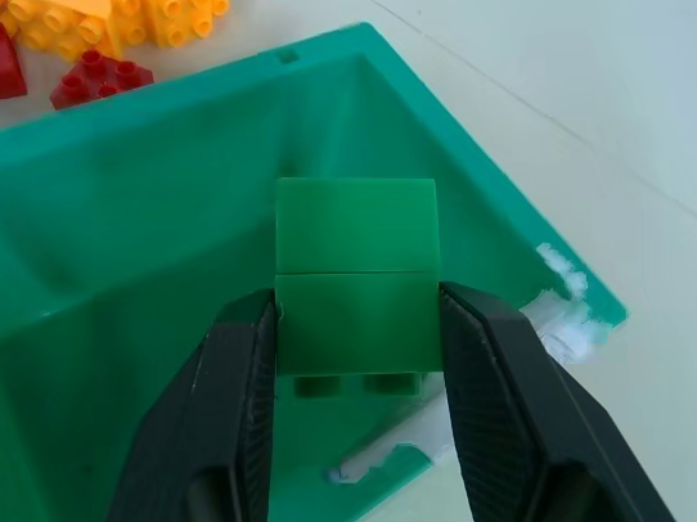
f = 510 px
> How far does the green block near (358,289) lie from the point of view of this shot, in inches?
Approx. 3.7 in
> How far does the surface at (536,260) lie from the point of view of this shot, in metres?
Approx. 0.138 m
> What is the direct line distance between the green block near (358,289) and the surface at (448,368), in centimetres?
Approx. 2.1 cm
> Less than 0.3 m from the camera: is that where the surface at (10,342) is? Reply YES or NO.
YES
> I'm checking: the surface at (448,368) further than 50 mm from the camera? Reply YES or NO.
YES
